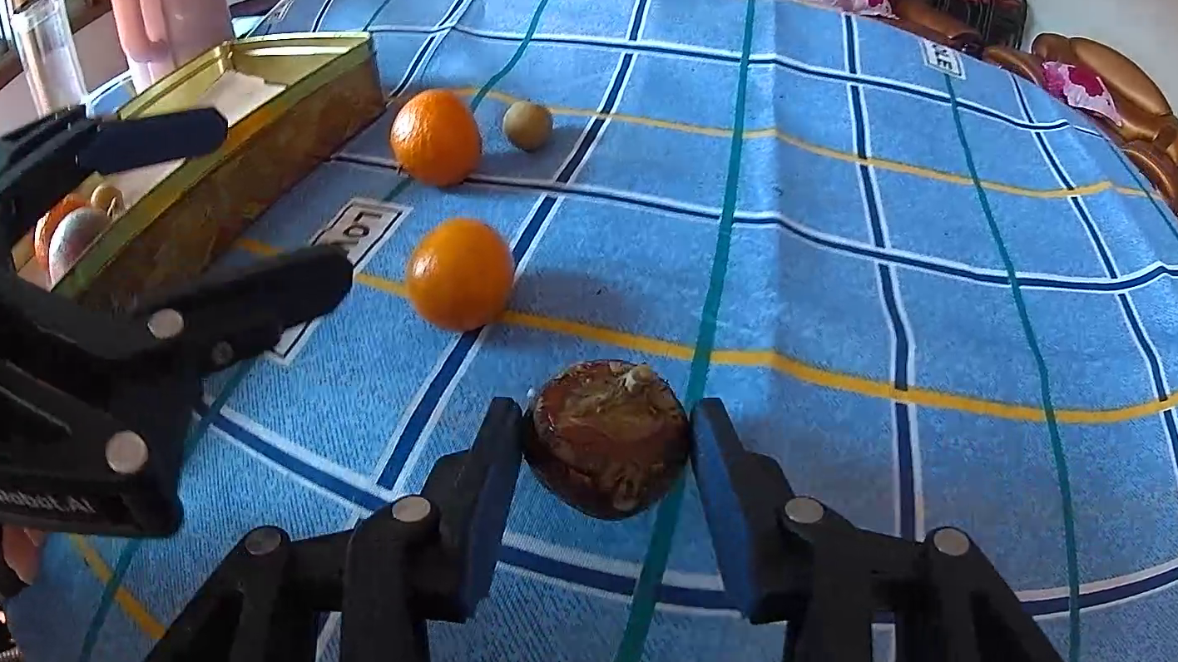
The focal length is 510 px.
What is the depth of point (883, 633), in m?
0.099
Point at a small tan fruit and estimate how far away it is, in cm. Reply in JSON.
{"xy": [524, 121], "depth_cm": 25.1}
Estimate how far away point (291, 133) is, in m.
0.227
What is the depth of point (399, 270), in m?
0.194
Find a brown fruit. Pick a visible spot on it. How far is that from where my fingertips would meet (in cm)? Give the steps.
Where the fingertips would meet: pixel (606, 420), depth ≈ 12.9 cm
Brown fruit: pixel (607, 433), depth ≈ 10.8 cm
Forward = object depth − fingertip depth = 10.8 − 12.9 = -2.1 cm
Right of the fingertips ≈ 0.0 cm
Down from the fingertips ≈ -0.3 cm
Straight-line distance = √(forward² + right² + down²) = √((-2.1)² + 0.0² + (-0.3)²) = 2.1 cm
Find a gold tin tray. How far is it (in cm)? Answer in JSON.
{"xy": [182, 223], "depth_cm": 17.2}
